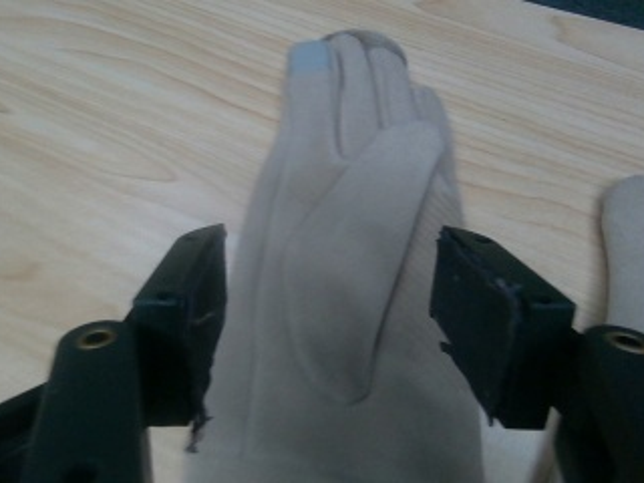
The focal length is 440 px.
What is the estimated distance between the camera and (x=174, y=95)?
210mm

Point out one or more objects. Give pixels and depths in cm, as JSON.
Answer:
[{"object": "table", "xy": [13, 151], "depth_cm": 19.0}, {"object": "beige glove", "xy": [345, 302], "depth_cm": 14.7}]

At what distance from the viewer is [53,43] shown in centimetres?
22.7

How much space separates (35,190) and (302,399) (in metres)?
0.146

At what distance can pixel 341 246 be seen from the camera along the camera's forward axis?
0.154 m

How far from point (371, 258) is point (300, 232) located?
0.027 m

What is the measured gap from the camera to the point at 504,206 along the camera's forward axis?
7.29 inches

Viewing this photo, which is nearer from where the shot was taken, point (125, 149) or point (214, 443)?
point (214, 443)

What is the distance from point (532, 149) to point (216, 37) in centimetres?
16.8

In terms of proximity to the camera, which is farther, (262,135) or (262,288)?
(262,135)

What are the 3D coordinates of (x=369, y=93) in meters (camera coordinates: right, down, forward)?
(0.020, -0.064, 0.190)

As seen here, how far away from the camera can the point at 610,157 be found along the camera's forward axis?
0.199m

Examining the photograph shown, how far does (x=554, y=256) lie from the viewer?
0.175m

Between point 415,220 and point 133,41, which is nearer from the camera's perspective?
point 415,220

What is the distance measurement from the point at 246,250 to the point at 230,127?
67 mm

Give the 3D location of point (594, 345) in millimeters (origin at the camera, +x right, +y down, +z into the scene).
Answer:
(40, 15, 68)

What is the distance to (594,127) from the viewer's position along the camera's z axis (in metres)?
0.208

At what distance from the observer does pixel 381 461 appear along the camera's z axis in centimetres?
12.9
